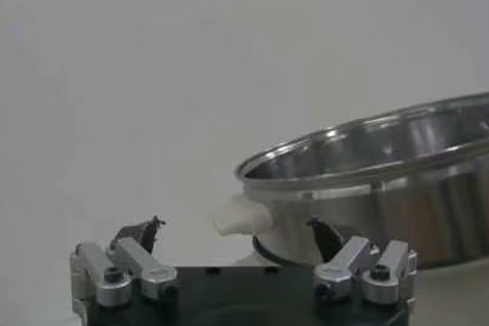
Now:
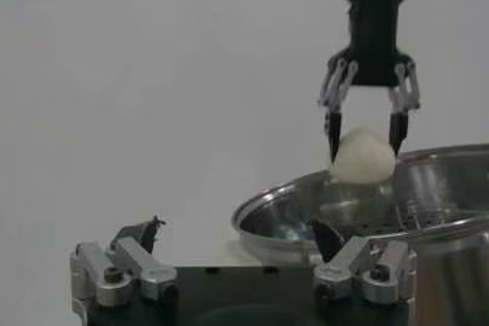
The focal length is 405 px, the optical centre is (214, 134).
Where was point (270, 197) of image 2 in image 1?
[272, 156]
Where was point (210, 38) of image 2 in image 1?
[202, 9]
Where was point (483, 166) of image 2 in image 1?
[476, 116]
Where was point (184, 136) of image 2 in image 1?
[180, 108]
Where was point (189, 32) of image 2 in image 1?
[181, 3]
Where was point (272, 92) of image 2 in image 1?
[266, 61]
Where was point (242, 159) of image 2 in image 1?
[238, 129]
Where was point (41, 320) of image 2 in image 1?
[43, 295]
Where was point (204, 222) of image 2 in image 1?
[202, 193]
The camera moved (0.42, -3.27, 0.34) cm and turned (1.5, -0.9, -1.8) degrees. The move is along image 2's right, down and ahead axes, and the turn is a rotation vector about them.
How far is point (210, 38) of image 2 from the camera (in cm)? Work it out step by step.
Same point in image 1: (202, 9)
Lens distortion: small
Corrected for the turn = (202, 9) rotated by (-1.5, 0.9, 1.8) degrees = (212, 20)
Disparity in y = 20 − 38 = -18 px
Pixels from centre = 20 − 134 = -114 px
Depth = (focal length × move down − pixels from centre × move ahead) ÷ disparity = (405 × (-3.27) − (-114) × 0.34) ÷ (-18) = (-1324.35 − (-38.76)) ÷ (-18) = -1285.59 ÷ (-18) = 71.4 cm
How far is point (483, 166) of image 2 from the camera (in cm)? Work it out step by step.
Same point in image 1: (476, 116)
Lens distortion: small
Corrected for the turn = (476, 116) rotated by (-1.5, 0.9, 1.8) degrees = (485, 135)
Disparity in y = 135 − 166 = -31 px
Pixels from centre = 135 − 134 = 1 px
Depth = (focal length × move down − pixels from centre × move ahead) ÷ disparity = (405 × (-3.27) − 1 × 0.34) ÷ (-31) = (-1324.35 − 0.34) ÷ (-31) = -1324.69 ÷ (-31) = 42.7 cm
